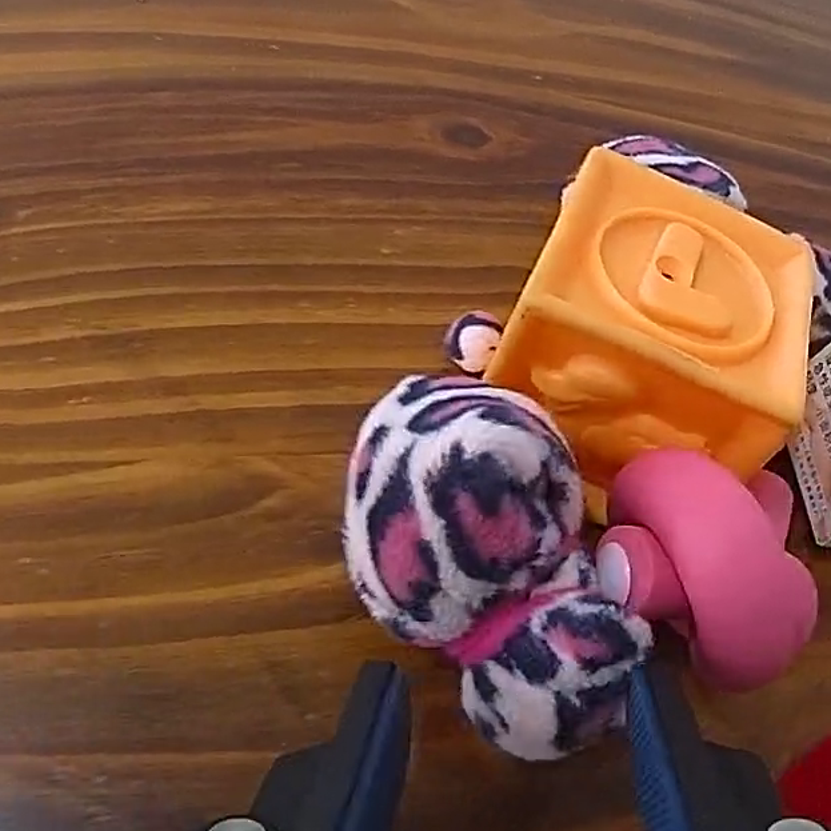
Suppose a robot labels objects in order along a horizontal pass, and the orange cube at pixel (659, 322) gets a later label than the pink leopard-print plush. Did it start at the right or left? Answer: Left.
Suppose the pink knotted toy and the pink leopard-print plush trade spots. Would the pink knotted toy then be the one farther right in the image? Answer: No.
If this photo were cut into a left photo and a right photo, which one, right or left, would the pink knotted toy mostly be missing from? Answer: Left.
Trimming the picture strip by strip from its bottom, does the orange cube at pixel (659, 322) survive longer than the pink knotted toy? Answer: Yes.
